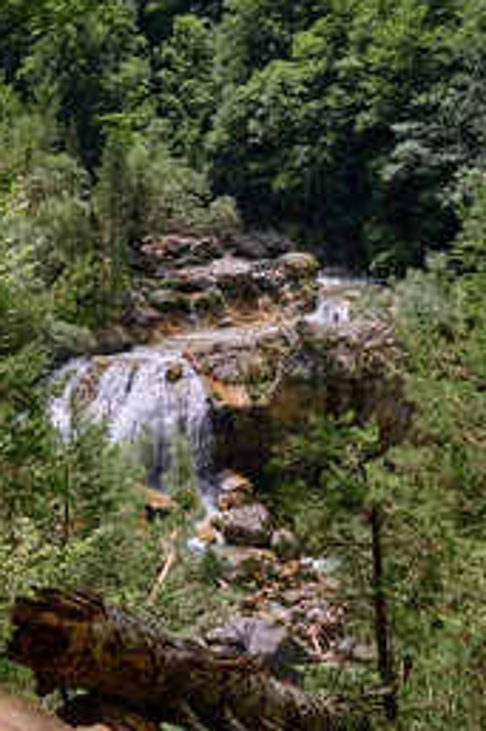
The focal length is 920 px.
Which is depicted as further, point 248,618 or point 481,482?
point 248,618

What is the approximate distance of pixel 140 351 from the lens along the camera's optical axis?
27.2 meters

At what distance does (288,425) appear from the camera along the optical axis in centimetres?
2439

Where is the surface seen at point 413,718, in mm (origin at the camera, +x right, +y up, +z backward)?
(989, -2076, -5491)

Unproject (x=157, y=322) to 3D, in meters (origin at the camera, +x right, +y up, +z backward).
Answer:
(-2.85, 1.40, -30.08)

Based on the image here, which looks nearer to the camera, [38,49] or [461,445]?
[461,445]

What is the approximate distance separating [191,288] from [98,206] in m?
4.90

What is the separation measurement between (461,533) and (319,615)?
7.41 m

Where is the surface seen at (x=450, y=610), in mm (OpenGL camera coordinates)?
(1804, -2158, -8282)

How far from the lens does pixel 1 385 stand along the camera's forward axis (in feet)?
30.8

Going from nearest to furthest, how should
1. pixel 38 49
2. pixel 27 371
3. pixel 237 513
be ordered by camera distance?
pixel 27 371 → pixel 237 513 → pixel 38 49

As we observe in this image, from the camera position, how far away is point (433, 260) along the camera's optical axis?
1682cm

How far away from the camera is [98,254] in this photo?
32384 millimetres

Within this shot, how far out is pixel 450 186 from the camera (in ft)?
114

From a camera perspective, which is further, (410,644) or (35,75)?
(35,75)

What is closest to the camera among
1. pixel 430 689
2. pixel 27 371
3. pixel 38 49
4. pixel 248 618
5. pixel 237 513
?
pixel 430 689

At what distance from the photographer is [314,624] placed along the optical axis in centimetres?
1409

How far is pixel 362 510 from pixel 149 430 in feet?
47.3

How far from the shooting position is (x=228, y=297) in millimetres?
32507

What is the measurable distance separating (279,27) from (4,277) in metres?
42.1

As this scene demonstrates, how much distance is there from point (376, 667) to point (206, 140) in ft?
130

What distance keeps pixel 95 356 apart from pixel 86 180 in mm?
13154

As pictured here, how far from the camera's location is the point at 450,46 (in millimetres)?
38038
